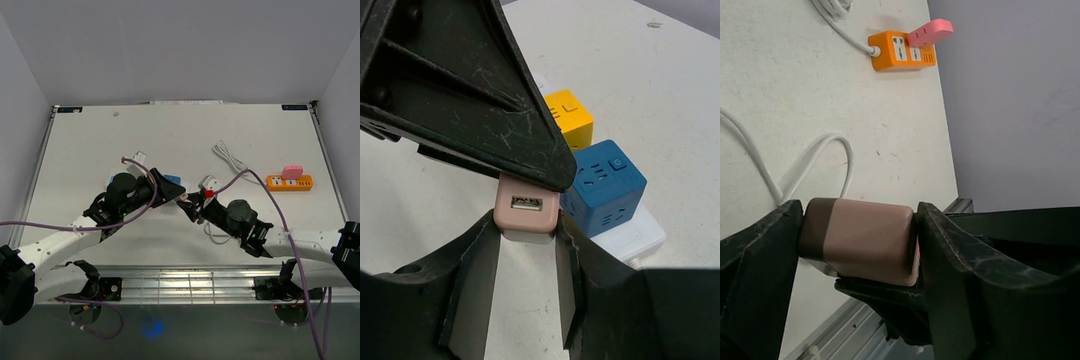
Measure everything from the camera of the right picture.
<question>How far does the camera sit from the pink USB charger plug at (x=860, y=236) (centimeters)?</question>
<answer>approximately 13.2 centimetres</answer>
<question>For the pink USB charger plug at (x=860, y=236), what's the left/right correction for the gripper (centimeters)?</question>
<answer>0.1 centimetres to the right</answer>
